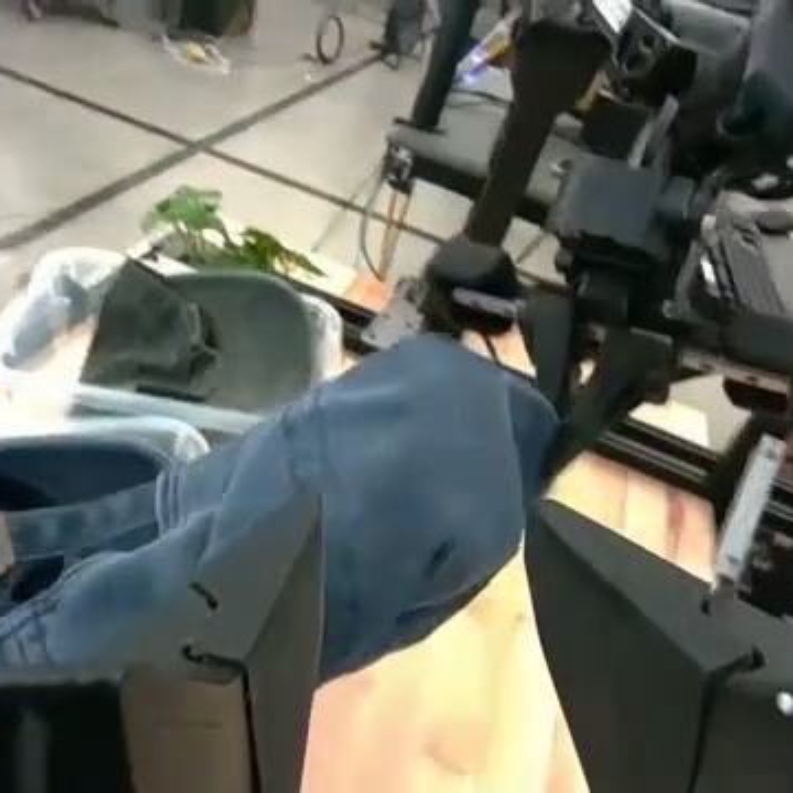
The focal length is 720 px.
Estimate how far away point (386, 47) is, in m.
4.385
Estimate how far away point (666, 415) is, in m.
0.909
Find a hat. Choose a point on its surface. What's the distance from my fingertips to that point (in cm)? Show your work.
Where the fingertips would meet: pixel (435, 528), depth: about 11.0 cm
Hat: pixel (203, 338), depth: about 61.7 cm
Forward = object depth - fingertip depth = 61.7 - 11.0 = 50.7 cm
Right of the fingertips: about -15.3 cm
Down from the fingertips: about -7.5 cm
Total distance = sqrt(forward^2 + right^2 + down^2) = sqrt(50.7^2 + (-15.3)^2 + (-7.5)^2) = 53.5 cm
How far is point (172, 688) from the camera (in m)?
0.044
